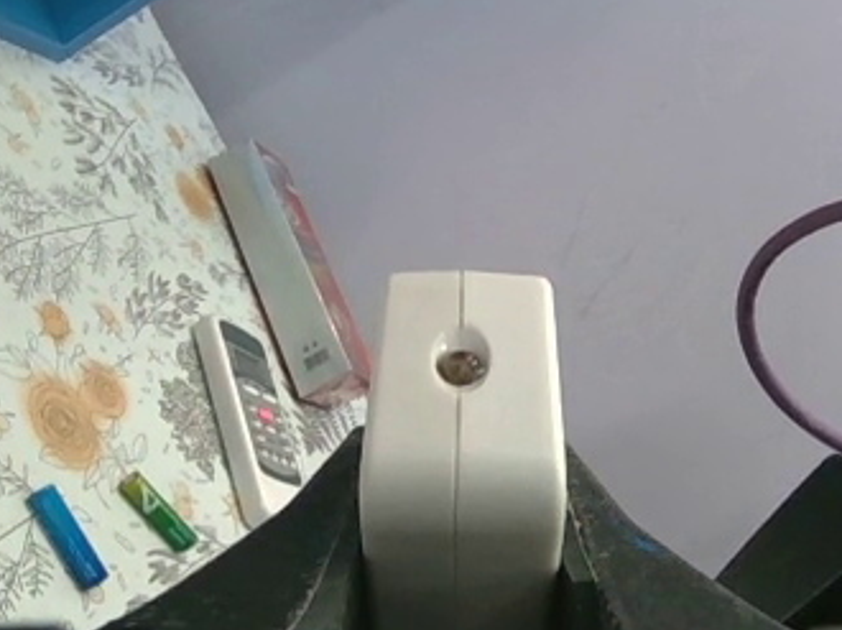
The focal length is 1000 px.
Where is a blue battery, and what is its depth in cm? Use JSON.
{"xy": [67, 536], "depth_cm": 38.3}
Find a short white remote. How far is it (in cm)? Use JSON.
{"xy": [253, 422], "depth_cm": 55.1}
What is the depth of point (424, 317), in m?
0.11
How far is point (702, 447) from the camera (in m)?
0.80
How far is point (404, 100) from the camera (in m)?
0.81
